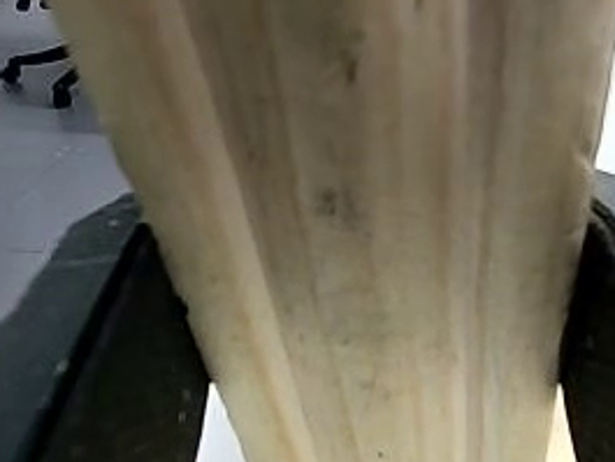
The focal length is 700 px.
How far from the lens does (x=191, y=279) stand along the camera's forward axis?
7.5cm

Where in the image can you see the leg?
(363, 22)

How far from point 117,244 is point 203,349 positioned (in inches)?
0.70

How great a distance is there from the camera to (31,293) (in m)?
0.07

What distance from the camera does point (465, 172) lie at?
0.06 meters

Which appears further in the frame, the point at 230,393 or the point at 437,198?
the point at 230,393

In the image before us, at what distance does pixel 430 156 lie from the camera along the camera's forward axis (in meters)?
0.06

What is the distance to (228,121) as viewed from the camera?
60mm

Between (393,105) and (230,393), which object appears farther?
(230,393)

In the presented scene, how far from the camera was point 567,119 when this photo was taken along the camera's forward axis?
2.29 inches

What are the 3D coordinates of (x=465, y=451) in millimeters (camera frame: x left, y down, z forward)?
(-20, 27, 90)

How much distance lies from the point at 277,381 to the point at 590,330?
0.04m

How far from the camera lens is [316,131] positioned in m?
0.06

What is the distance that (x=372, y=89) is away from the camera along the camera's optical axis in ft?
0.18

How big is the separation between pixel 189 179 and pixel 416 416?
0.04m

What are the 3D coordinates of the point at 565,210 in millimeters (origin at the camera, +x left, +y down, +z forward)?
(-24, -2, 65)
